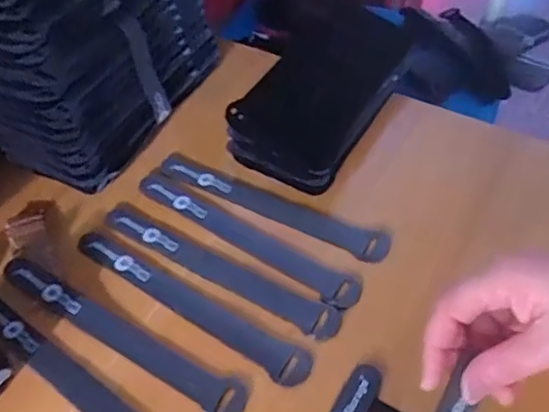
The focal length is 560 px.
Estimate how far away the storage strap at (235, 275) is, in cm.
41.4
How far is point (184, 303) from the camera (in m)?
0.391
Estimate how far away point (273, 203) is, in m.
0.441
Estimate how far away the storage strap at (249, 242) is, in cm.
43.2
